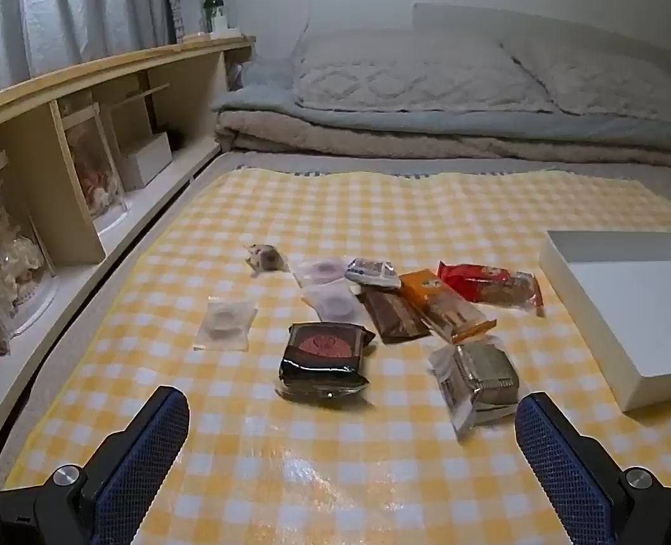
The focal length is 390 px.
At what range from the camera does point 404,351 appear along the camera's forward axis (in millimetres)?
381

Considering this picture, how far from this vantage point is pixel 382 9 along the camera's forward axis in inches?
49.30

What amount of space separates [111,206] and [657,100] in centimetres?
157.8

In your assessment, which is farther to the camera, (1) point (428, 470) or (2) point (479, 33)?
(2) point (479, 33)

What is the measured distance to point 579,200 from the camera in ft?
2.245

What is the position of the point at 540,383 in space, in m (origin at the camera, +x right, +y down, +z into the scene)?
(0.188, 0.102, 0.325)

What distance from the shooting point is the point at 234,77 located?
119.0 centimetres

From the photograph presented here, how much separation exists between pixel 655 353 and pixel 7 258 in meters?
0.821

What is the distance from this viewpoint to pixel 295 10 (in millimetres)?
1282

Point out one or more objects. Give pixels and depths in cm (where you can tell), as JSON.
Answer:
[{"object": "slim brown wrapper", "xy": [392, 316], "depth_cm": 41.9}, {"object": "red disc", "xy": [326, 361], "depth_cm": 34.0}, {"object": "yellow-and-white checked plastic-covered cloth", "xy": [350, 502], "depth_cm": 26.0}, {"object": "flat clear-wrapped round sweet", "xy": [224, 323]}]

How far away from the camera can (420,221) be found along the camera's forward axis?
624 millimetres

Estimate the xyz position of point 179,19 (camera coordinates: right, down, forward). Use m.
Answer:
(-0.609, -0.969, 1.237)

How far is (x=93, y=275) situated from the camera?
0.508 m

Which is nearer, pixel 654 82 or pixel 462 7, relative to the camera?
pixel 654 82

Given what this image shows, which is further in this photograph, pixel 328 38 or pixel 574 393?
pixel 328 38

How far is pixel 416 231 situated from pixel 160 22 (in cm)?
125.1

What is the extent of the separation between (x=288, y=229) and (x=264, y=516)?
0.436 meters

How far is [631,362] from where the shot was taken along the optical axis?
266 mm
